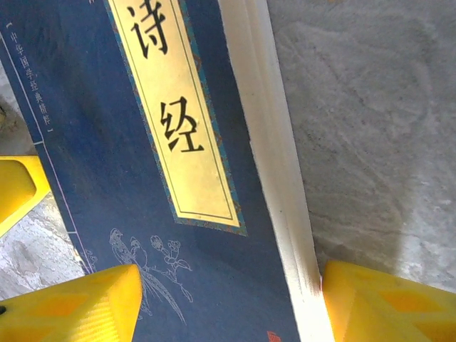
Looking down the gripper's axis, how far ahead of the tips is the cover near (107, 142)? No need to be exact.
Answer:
~4cm
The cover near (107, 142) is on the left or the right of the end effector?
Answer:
left
